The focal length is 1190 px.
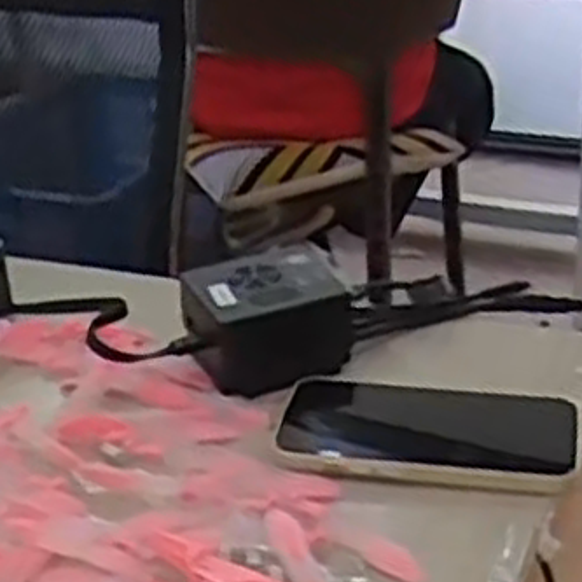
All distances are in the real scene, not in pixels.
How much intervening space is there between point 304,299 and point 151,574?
0.179 metres

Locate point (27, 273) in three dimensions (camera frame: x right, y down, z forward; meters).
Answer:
(-0.170, -0.011, 0.765)

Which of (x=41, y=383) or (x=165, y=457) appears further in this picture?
(x=41, y=383)

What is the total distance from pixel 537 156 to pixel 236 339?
2265 millimetres

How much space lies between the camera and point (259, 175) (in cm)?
158.7

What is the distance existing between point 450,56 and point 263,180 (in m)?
0.436

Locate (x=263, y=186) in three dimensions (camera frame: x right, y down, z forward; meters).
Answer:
(-0.037, -0.137, 1.566)

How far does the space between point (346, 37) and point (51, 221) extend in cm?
53.5

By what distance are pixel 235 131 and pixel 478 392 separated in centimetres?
112.9

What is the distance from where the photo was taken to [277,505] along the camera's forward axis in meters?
0.531

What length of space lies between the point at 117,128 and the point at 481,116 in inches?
25.99

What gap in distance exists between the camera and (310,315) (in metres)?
0.628

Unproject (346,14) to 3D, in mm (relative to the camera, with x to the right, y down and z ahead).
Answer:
(75, -373, 1625)

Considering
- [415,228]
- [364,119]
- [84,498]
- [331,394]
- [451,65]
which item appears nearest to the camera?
[84,498]

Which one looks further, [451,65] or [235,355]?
[451,65]

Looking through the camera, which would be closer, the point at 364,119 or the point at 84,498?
the point at 84,498

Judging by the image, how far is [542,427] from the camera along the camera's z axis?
1.907 ft

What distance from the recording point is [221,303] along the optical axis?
0.625m

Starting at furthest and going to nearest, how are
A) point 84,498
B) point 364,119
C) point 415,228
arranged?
point 415,228 → point 364,119 → point 84,498

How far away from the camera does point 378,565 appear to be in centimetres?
50.1

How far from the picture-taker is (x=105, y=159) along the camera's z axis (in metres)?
2.212

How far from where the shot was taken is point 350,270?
2.182 meters

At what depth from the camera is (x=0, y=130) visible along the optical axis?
1.861 metres
